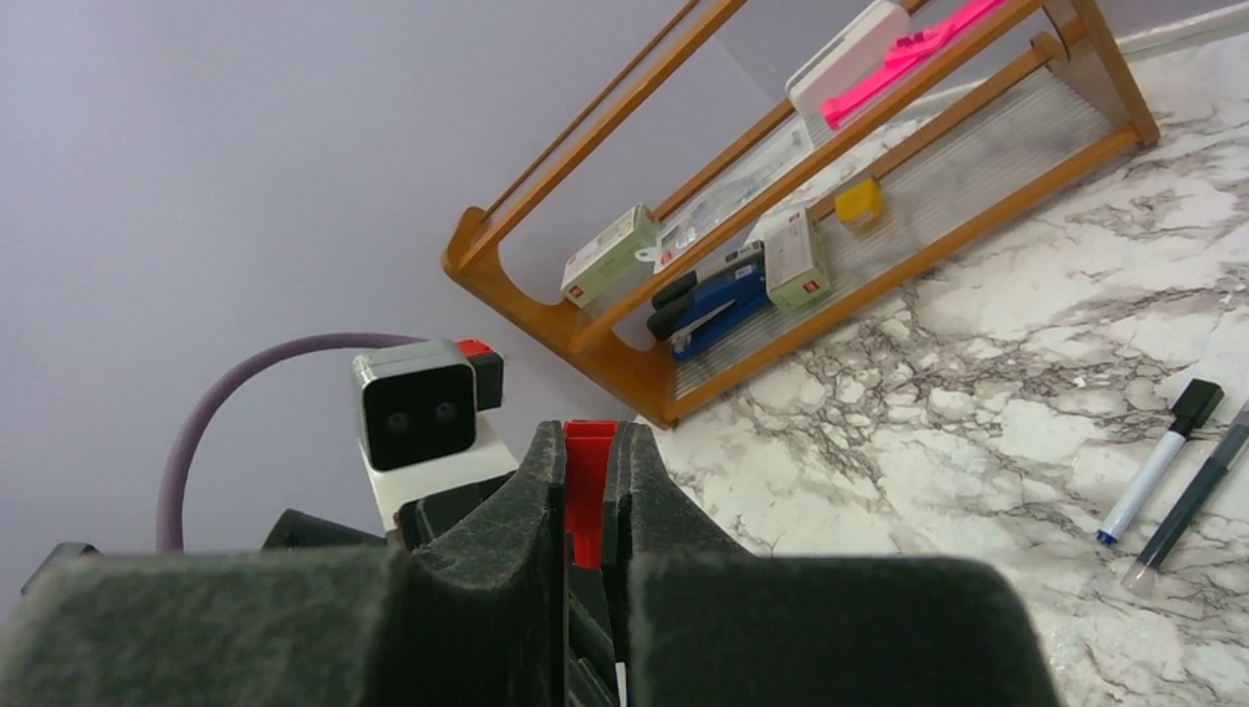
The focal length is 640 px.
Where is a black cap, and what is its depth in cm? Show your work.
Position in the image: (1199, 401)
Edges: (1177, 432), (1209, 383)
Size in pixels = √((1209 - 1177)² + (432 - 383)²) = 59 px
True size ≈ 3.1 cm
Distance from the camera = focal length · true size / size in pixels = 640 · 3.1 / 59 = 33.6 cm
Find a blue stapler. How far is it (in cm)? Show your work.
Position in the image: (718, 293)
Edges: (658, 337), (763, 264)
Size in pixels = √((763 - 658)² + (337 - 264)²) = 128 px
True size ≈ 14.9 cm
Distance from the camera = focal length · true size / size in pixels = 640 · 14.9 / 128 = 74.5 cm
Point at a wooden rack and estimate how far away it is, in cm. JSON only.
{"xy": [1052, 117], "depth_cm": 54.9}
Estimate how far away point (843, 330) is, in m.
0.598
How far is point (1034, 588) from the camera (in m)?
0.358
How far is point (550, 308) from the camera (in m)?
0.648
